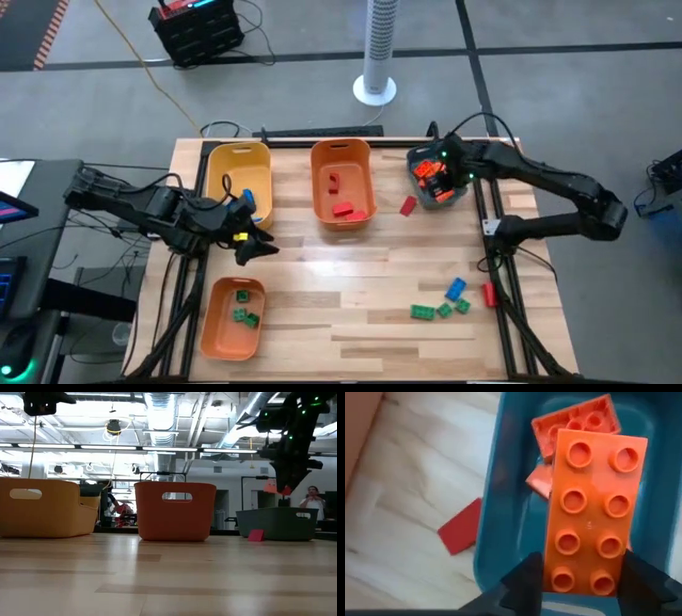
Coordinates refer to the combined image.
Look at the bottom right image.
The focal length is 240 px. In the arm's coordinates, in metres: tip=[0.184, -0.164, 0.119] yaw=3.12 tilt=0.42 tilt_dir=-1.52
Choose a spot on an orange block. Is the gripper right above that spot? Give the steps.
Orange block: pixel (593, 504)
Where the gripper would land: (570, 562)
Error right in the image ≈ 0.008 m
Error up in the image ≈ 0.023 m
Image right, in the arm's axes = (cos(yaw), sin(yaw)) = (cos(3.12), sin(3.12)) = (-1.000, 0.022)
Image up, in the arm's axes = (-sin(yaw), cos(yaw)) = (-0.022, -1.000)
Move = error right × image right + error up × image up = 0.008 × (-1.000, 0.022) + 0.023 × (-0.022, -1.000) = (-0.009, -0.023) m
Target = tip + move = (0.184, -0.164) + (-0.009, -0.023) = (0.175, -0.187) m
Distance to move = √((-0.009)² + (-0.023)²) = 0.025 m
Lined up (within 0.02 m)? 0.025 ≥ 0.02, so no
